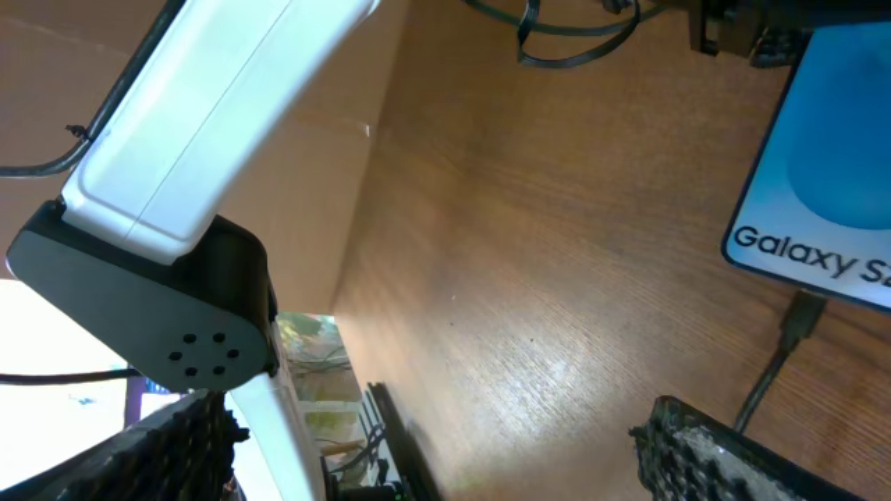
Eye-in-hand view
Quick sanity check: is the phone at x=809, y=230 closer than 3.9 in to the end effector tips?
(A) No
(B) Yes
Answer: A
